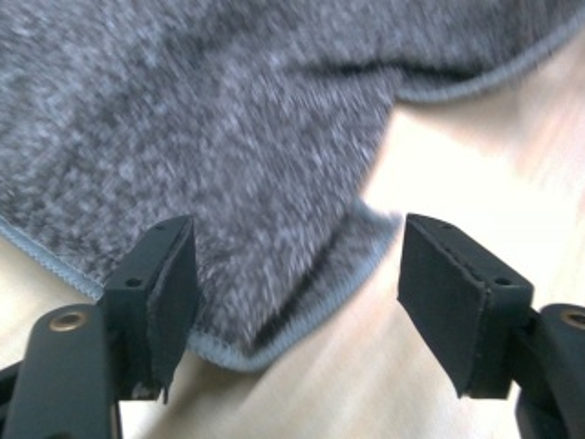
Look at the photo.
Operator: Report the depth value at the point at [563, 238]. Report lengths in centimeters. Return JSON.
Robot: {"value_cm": 16.7}
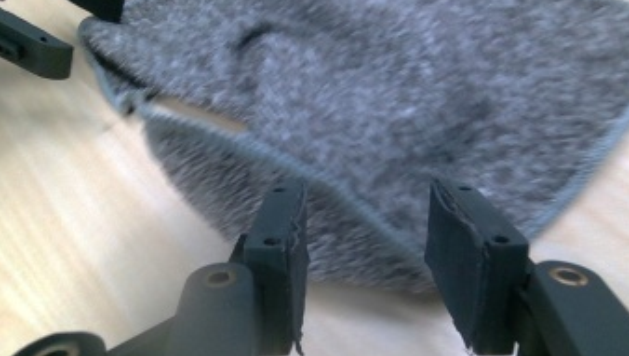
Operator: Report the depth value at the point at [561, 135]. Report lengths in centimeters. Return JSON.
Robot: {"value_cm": 16.8}
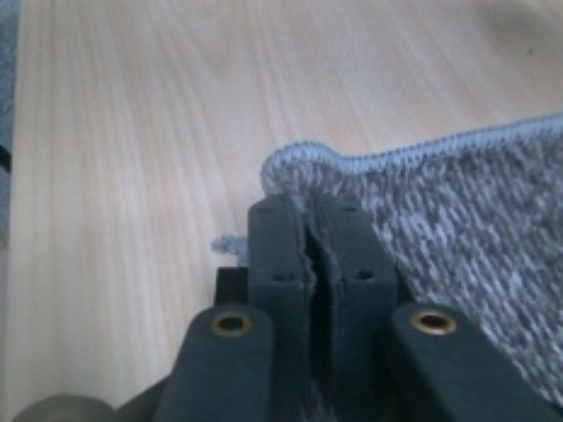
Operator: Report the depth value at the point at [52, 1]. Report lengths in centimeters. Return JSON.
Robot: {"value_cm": 21.1}
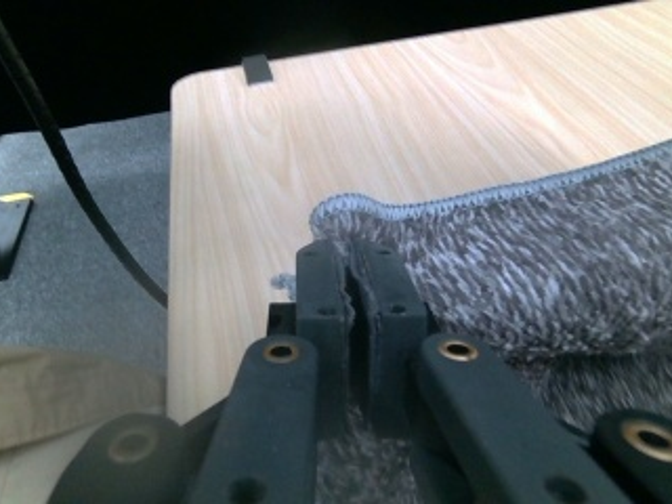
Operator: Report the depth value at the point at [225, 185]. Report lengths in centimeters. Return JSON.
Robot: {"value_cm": 28.3}
